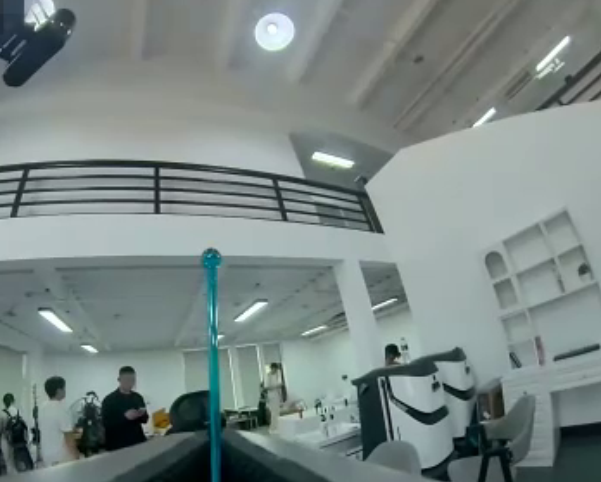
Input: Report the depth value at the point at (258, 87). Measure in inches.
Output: 175.3 inches
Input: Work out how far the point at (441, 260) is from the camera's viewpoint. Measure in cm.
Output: 300.1 centimetres
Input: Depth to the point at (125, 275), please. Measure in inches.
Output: 98.4 inches
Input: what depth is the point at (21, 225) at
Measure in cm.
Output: 147.7 centimetres
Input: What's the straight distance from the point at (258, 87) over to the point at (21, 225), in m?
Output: 4.208 metres
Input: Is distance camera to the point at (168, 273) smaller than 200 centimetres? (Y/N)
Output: N
